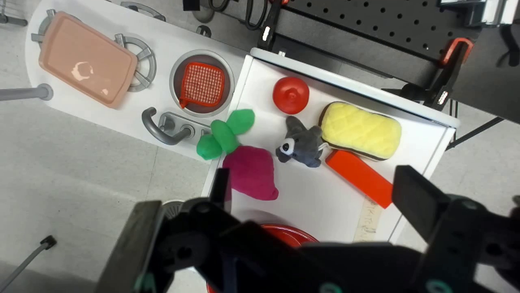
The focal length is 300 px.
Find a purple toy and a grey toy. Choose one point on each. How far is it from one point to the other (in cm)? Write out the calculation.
Purple toy: at (248, 162), depth ≈ 33.8 cm
Grey toy: at (302, 143), depth ≈ 31.4 cm
Gap in the image plane ≈ 6.1 cm
Depth gap = 33.8 - 31.4 = 2.4 cm
Straight-line distance = √(gap in the image plane² + depth gap²) = √(6.1² + 2.4²) = 6.6 cm
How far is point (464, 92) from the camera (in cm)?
45.3
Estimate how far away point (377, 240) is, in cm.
39.0
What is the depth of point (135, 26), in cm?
72.0
